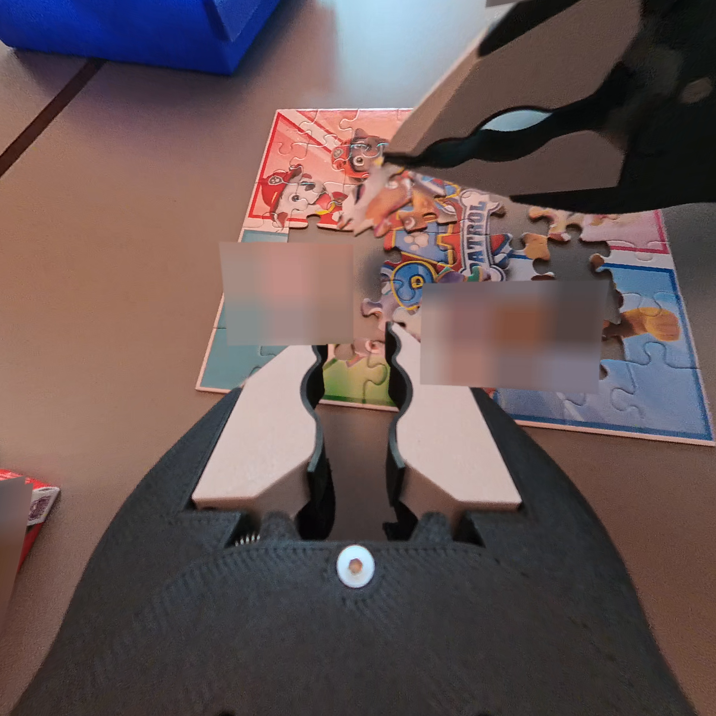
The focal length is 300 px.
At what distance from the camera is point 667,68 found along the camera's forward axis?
0.283 ft

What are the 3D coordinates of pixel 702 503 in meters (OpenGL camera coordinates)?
(0.154, -0.065, -0.134)

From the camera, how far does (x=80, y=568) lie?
0.15 metres

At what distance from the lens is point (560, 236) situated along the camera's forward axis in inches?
7.24

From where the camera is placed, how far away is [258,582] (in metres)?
0.05

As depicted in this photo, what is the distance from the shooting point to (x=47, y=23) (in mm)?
267

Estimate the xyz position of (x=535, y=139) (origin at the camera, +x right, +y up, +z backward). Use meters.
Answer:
(0.070, 0.086, -0.118)

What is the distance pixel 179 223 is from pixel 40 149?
16.4cm

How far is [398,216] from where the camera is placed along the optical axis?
0.654 feet

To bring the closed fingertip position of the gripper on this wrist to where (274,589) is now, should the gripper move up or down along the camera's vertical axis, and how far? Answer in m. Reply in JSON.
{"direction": "down", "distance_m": 0.051}

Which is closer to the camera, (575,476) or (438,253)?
(575,476)

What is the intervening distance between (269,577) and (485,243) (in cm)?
19.9

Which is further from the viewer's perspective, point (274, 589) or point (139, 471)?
point (139, 471)

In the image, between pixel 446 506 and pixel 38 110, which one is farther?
pixel 38 110

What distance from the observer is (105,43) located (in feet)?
0.88

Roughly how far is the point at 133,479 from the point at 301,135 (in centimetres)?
25.7

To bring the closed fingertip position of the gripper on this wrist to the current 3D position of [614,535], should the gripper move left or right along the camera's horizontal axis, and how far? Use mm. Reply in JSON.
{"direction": "right", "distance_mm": 114}

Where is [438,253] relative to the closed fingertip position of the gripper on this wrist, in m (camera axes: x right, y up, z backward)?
(0.050, 0.050, -0.036)

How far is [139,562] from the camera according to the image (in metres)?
0.05

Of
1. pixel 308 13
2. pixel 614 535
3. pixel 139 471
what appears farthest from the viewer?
pixel 308 13

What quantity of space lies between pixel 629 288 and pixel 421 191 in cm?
13.6

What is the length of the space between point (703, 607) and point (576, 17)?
21.6 cm

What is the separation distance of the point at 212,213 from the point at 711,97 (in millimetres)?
243

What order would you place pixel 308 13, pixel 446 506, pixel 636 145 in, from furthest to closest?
pixel 308 13, pixel 636 145, pixel 446 506

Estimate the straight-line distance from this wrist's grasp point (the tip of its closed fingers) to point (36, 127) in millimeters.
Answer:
353

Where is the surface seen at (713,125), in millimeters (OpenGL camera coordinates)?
(105, 69, -89)

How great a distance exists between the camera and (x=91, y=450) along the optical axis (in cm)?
16.6
